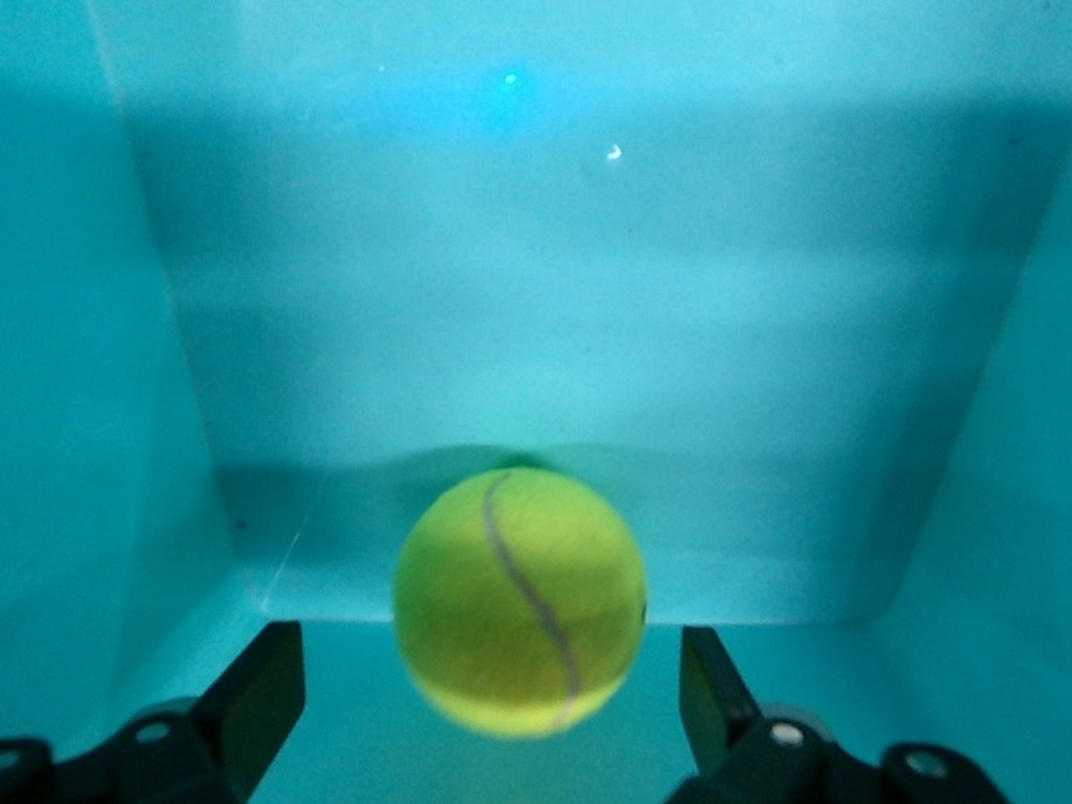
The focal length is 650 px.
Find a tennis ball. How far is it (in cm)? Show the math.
Location: (520, 578)
Endpoints: (520, 468), (520, 737)
Apparent span = 737 - 468 = 269 px
Real span ≈ 6.8 cm
Distance = focal length × real span / apparent span = 650 × 6.8 / 269 = 16.4 cm
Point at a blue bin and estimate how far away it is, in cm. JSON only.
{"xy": [721, 260], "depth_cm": 16.3}
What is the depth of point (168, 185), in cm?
15.2
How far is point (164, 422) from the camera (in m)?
0.167
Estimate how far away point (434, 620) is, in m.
0.161
